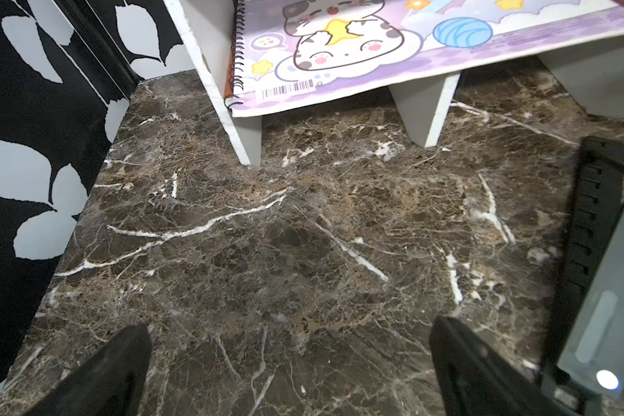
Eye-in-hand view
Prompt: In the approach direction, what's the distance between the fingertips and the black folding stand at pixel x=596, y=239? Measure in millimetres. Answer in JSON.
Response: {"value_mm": 115}

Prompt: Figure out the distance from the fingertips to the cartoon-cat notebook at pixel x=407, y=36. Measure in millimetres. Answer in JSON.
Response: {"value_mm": 223}

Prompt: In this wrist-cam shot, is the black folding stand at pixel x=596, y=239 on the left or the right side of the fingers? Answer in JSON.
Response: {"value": "right"}

